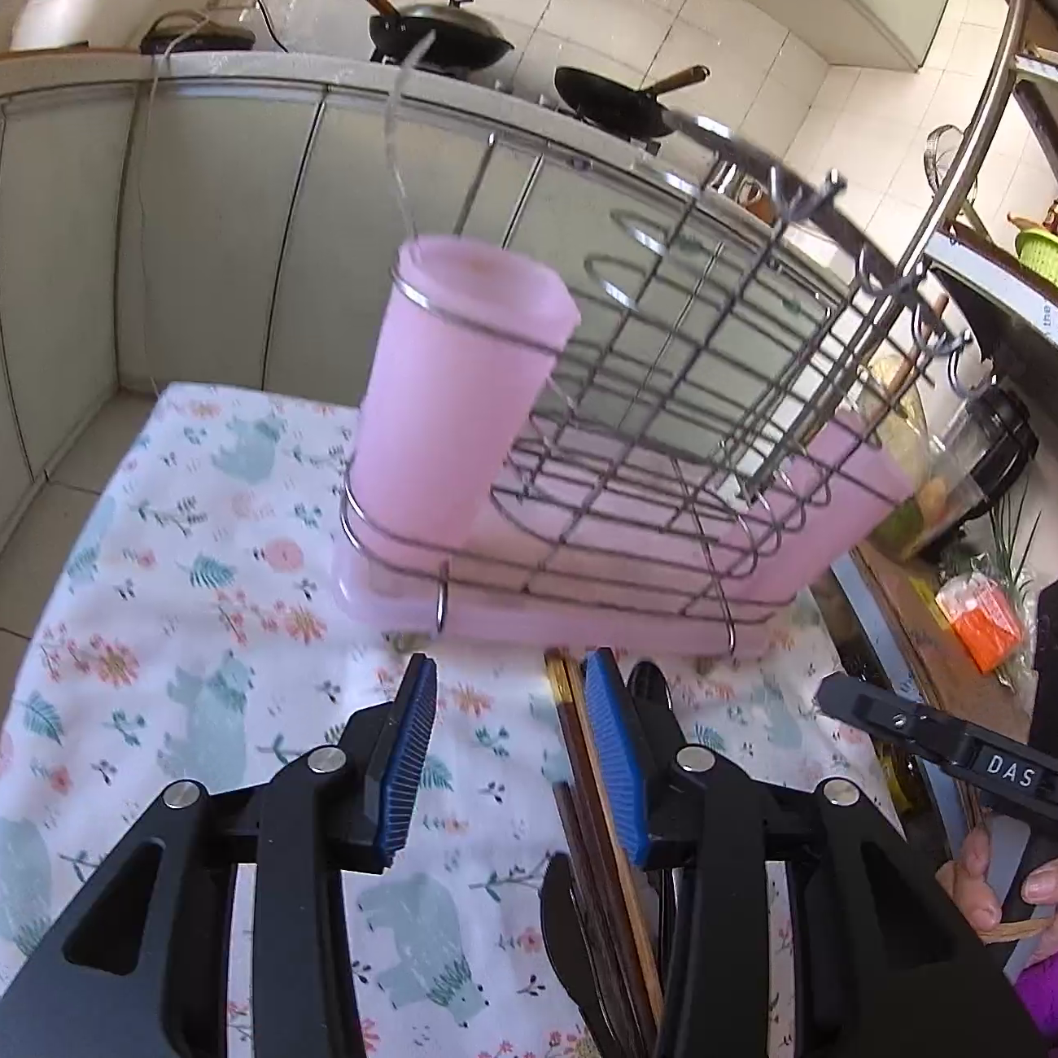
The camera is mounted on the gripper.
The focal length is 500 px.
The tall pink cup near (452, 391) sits 145 millimeters from the camera.
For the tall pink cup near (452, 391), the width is 54 millimeters.
